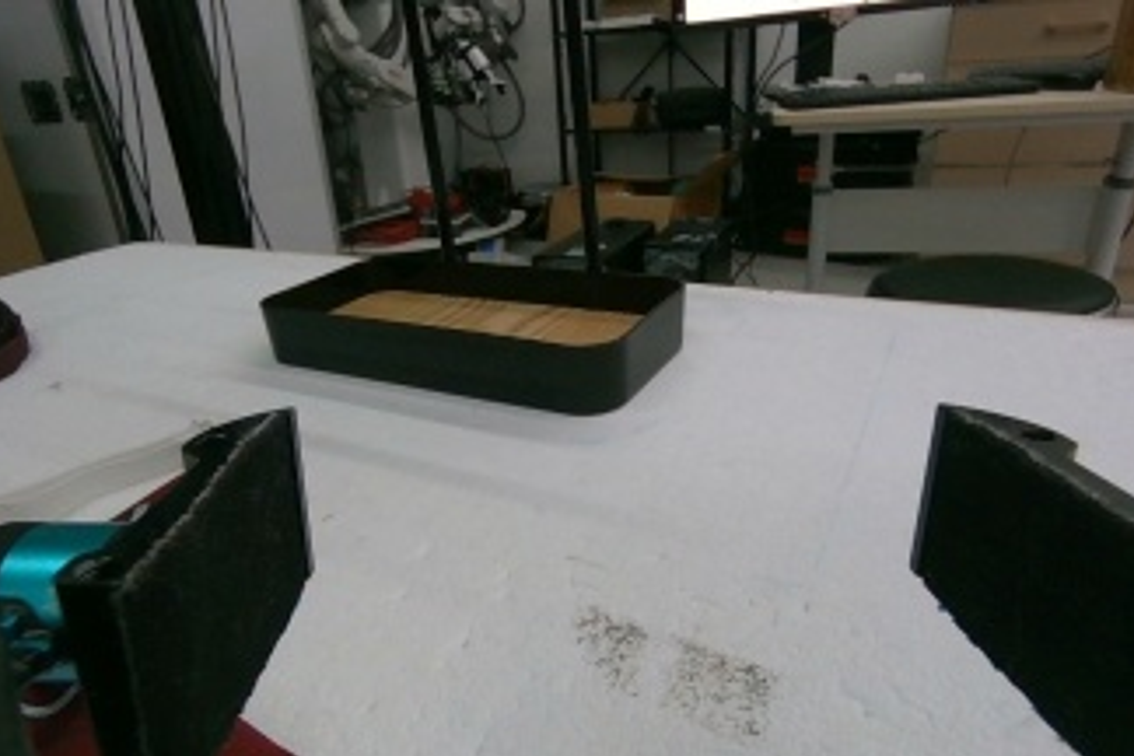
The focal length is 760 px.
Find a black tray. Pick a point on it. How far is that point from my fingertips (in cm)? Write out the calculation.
Where the fingertips would meet: at (592, 463), depth ≈ 11.2 cm
Black tray: at (523, 372), depth ≈ 30.9 cm
Ahead = object depth - fingertip depth = 30.9 - 11.2 = 19.7 cm
Right of the fingertips ≈ -1.2 cm
Down from the fingertips ≈ -2.5 cm
Total distance = √(ahead² + right² + down²) = √(19.7² + (-1.2)² + (-2.5)²) = 19.9 cm
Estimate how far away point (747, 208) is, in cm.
269.1
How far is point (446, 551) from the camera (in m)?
0.230
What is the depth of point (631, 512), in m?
0.240
